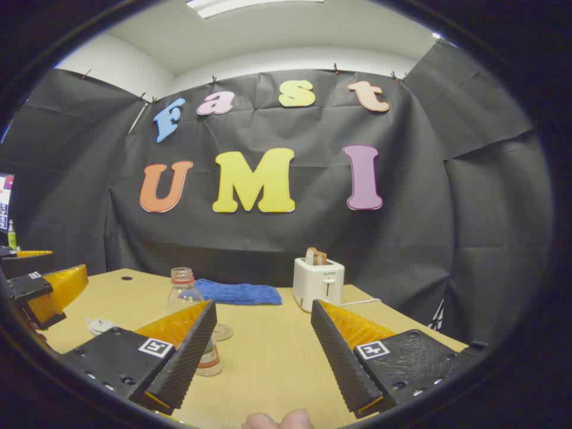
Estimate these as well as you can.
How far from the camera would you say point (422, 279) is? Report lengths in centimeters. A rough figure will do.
Roughly 58 cm from the viewpoint.
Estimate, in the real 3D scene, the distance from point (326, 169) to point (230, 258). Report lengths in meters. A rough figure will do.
Close to 0.57 m.
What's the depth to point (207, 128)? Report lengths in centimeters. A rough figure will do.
89 cm or so.
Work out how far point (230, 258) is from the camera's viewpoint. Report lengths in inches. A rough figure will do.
About 29 in.
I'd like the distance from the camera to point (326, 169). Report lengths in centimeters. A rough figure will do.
About 75 cm.
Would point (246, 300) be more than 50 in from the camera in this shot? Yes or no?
no
